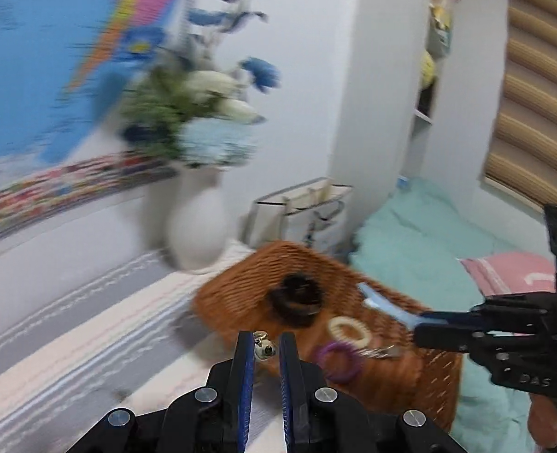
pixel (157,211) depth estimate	432 mm
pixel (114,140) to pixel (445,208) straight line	1026 mm
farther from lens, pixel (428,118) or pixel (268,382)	pixel (428,118)
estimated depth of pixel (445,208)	922 mm
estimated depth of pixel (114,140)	326 mm
